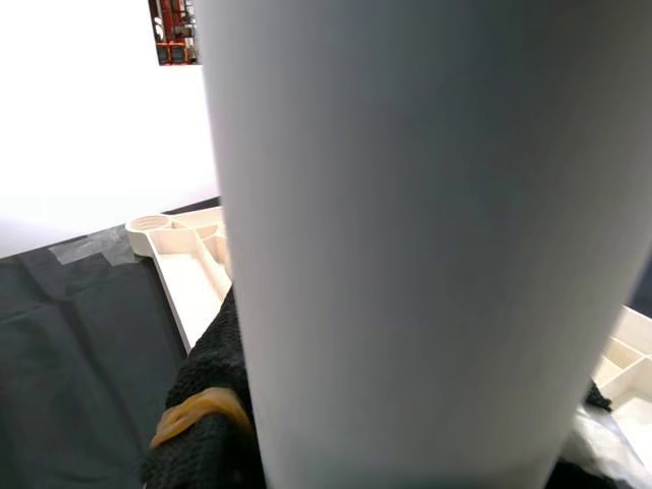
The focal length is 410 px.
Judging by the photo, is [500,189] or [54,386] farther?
[54,386]

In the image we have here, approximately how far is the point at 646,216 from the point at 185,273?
1.365 ft

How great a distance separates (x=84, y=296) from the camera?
1.421 feet

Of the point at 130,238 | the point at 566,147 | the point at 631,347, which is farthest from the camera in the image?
the point at 130,238

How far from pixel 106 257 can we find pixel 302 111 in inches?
20.79

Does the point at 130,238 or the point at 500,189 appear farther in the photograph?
the point at 130,238

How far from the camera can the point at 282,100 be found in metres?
0.05

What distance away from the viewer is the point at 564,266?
0.05 meters

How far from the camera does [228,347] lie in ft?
0.24

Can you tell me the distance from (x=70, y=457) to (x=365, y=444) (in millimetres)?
290

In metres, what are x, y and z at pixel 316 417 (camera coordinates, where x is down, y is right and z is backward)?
(0.027, -0.001, -0.063)

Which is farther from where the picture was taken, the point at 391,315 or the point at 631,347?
the point at 631,347

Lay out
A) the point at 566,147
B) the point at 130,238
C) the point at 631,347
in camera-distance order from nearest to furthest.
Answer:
the point at 566,147
the point at 631,347
the point at 130,238

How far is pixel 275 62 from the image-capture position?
0.05m

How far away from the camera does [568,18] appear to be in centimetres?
3.9

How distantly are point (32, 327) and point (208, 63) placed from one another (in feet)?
1.44

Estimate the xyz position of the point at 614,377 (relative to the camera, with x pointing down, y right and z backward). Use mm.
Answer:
(97, 204, -289)

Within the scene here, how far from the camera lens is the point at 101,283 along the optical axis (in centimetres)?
45.2

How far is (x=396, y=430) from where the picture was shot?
0.06m

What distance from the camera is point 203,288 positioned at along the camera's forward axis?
39.7 centimetres

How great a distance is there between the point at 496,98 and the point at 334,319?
0.107 ft

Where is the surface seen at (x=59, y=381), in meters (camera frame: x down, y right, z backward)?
(0.114, -0.213, -0.329)
